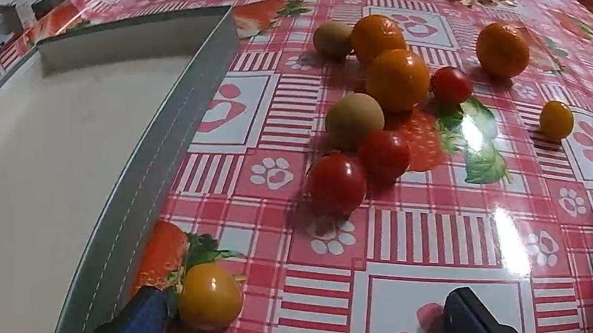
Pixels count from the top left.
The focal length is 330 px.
Looking at the picture, what's the actual width of the red cherry tomato at (334, 181) in inches? Leave out the unit. Answer: 0.9
Find the real distance, not the image one, between the kiwi at (355, 116) and the red cherry tomato at (334, 181). Give it in inches. Leave out the unit. Answer: 1.4
Let me know the depth of the red cherry tomato at (334, 181). Give it in inches. Leave out the unit. Answer: 4.9
